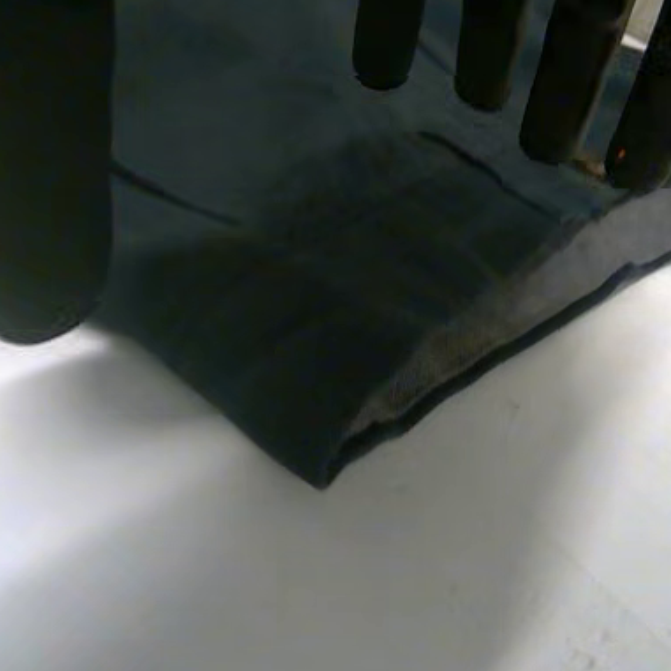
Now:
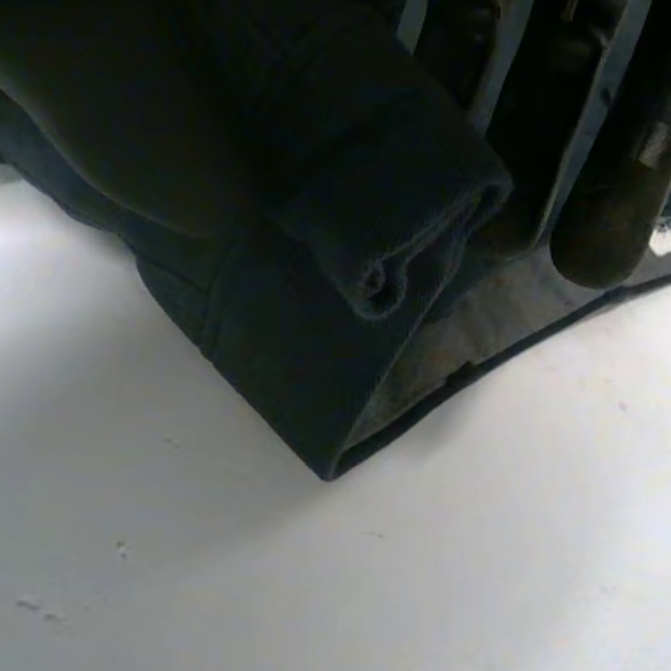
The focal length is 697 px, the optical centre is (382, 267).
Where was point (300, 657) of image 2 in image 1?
out of view
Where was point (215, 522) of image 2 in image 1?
out of view
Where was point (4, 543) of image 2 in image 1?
out of view
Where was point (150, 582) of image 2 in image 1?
out of view
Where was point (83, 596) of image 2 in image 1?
out of view
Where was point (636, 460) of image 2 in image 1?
out of view
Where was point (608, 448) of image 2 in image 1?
out of view
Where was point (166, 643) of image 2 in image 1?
out of view
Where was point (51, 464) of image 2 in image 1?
out of view
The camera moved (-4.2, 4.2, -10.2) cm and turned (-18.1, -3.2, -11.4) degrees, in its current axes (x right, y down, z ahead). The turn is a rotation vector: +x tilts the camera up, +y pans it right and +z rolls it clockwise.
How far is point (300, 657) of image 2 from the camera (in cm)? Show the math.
Match in image 1: out of view, so can't triangulate
Depth ~ 14.2 cm
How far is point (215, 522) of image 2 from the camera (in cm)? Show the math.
Match in image 1: out of view, so can't triangulate
Depth ~ 14.6 cm
